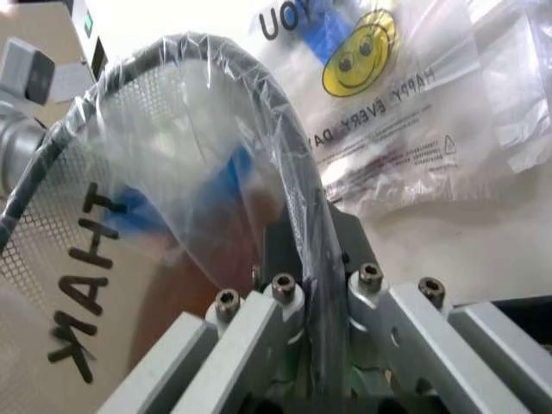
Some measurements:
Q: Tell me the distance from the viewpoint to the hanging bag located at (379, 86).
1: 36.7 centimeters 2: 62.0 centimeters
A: 1
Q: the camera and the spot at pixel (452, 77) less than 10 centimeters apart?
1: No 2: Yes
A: 1
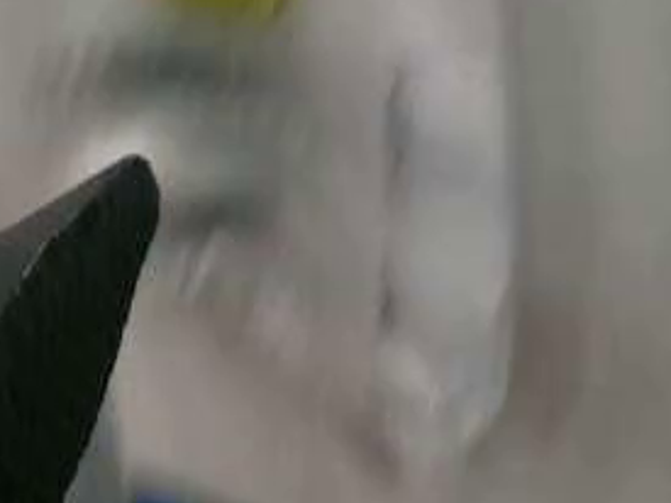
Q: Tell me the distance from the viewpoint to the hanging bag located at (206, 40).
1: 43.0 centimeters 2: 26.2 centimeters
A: 1
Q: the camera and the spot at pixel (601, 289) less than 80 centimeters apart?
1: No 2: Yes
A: 2
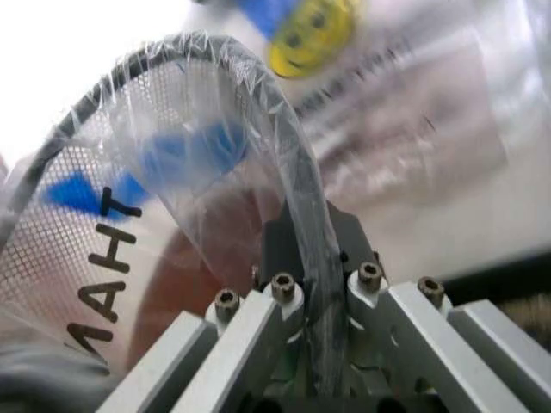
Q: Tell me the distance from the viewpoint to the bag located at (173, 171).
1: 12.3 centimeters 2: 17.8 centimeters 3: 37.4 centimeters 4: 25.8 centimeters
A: 2
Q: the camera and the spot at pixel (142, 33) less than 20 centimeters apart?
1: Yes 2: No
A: 2
